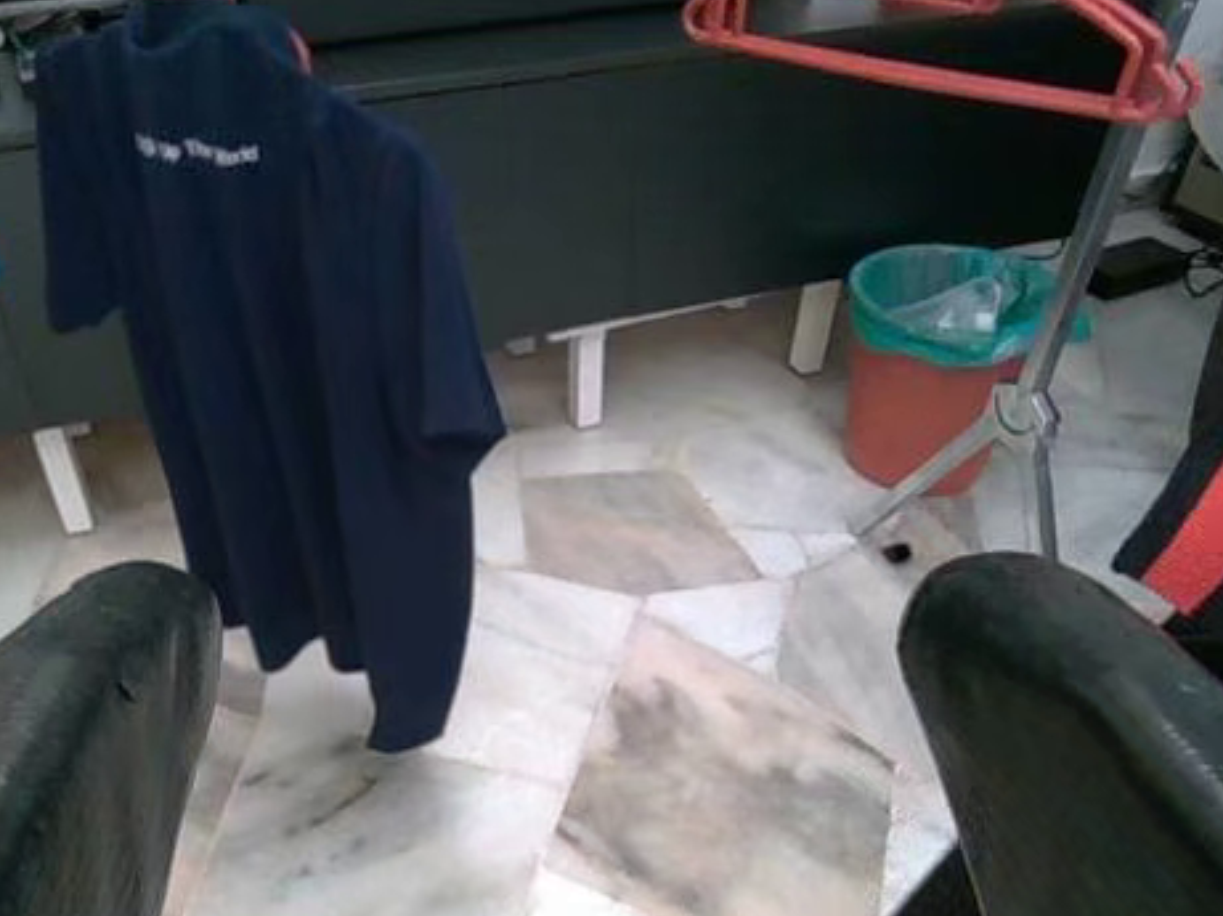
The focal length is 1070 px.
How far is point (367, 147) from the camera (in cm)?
60.9
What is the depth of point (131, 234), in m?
0.76
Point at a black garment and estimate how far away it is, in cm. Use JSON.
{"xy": [261, 227], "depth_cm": 68.8}
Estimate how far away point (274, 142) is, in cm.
65.2
